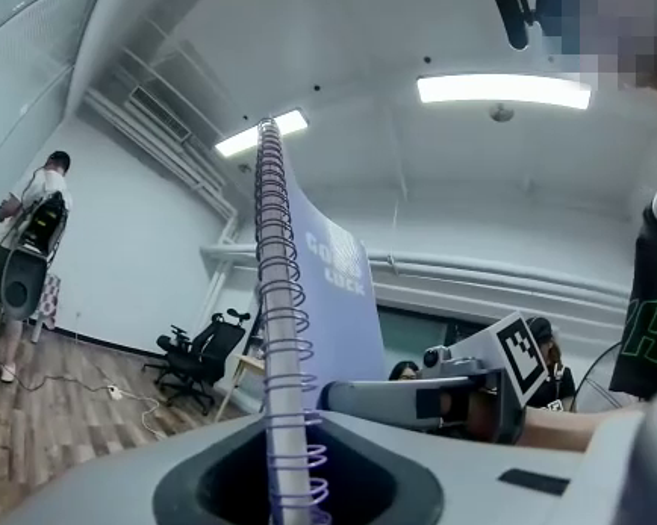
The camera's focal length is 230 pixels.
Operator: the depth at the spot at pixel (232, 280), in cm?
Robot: about 348cm
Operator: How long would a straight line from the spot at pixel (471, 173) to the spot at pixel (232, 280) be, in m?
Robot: about 3.60m
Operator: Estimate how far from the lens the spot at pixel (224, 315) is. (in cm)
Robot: about 326cm
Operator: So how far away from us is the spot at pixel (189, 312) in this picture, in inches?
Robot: about 126in
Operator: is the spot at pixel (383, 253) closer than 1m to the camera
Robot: no
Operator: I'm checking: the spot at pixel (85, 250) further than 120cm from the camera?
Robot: yes
